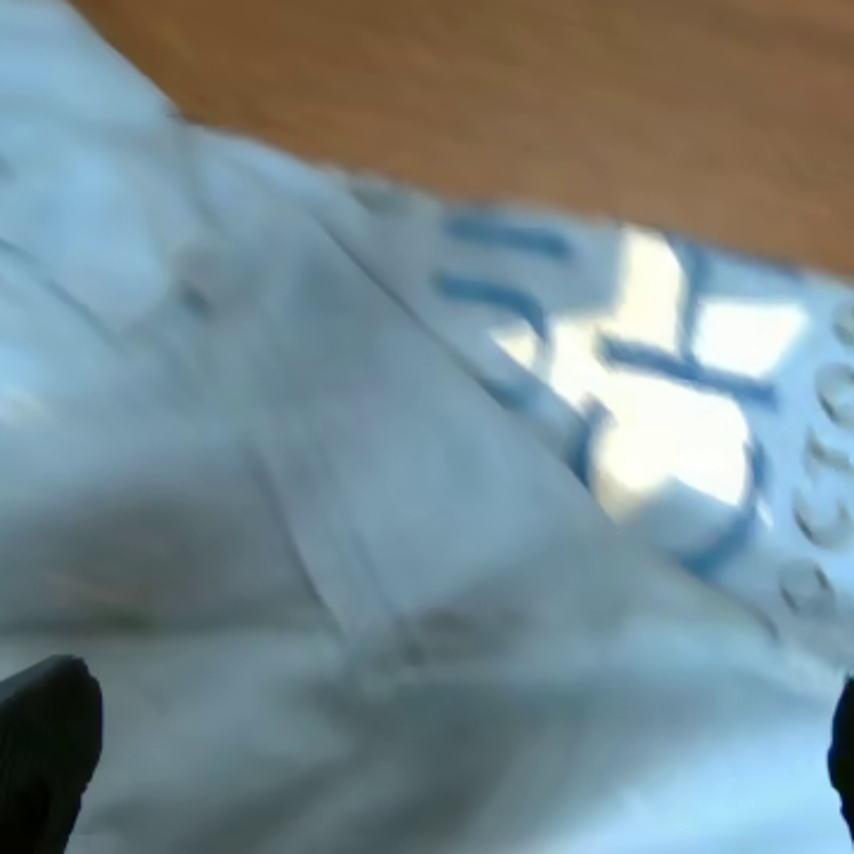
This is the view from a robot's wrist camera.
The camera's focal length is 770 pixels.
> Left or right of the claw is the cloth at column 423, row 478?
left
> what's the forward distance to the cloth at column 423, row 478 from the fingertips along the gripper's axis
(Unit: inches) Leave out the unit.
4
